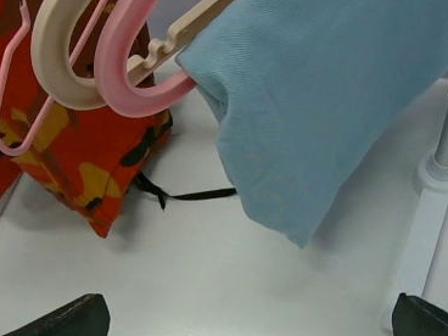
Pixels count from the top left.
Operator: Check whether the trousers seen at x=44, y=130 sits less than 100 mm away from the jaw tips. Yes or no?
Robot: no
